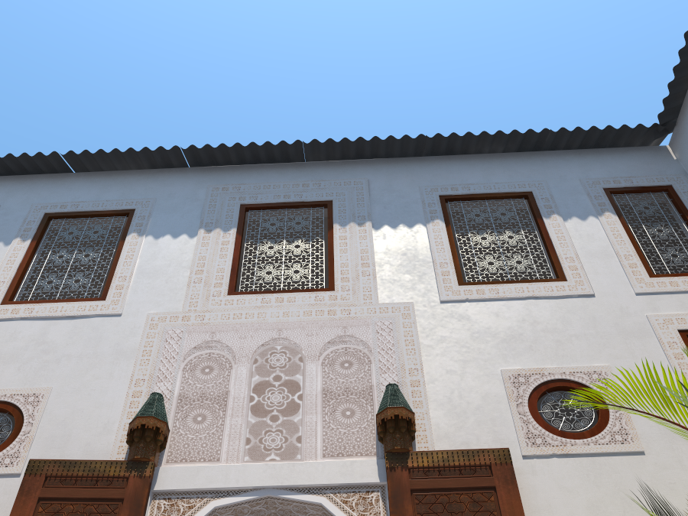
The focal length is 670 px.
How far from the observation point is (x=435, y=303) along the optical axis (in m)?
3.92

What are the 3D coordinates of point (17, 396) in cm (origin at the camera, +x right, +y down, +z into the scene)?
(-172, 72, 344)

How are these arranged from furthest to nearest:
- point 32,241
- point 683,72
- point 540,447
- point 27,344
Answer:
point 683,72, point 32,241, point 27,344, point 540,447

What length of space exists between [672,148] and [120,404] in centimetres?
428

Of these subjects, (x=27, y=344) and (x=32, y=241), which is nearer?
(x=27, y=344)

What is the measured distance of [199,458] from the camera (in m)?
3.09

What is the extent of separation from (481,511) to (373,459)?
1.82ft

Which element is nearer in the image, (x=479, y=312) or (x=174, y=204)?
(x=479, y=312)

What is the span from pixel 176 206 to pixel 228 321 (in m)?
1.32

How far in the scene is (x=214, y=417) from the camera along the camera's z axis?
129 inches

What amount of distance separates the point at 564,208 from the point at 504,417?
1909 mm

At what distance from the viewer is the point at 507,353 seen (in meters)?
3.59

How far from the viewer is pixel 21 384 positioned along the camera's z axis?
3511 millimetres

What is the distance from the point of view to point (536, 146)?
532 cm

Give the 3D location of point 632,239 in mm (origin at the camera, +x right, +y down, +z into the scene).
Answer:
(1824, -109, 4338)

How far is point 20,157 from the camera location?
510 centimetres

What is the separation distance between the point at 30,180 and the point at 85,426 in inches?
102

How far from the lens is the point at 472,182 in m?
4.92

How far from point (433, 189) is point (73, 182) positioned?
266 cm

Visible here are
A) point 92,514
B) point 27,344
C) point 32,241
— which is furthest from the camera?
point 32,241

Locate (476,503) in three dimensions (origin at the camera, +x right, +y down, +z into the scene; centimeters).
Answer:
(58, 106, 279)

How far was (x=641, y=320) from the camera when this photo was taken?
148 inches

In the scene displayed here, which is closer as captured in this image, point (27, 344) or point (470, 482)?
point (470, 482)
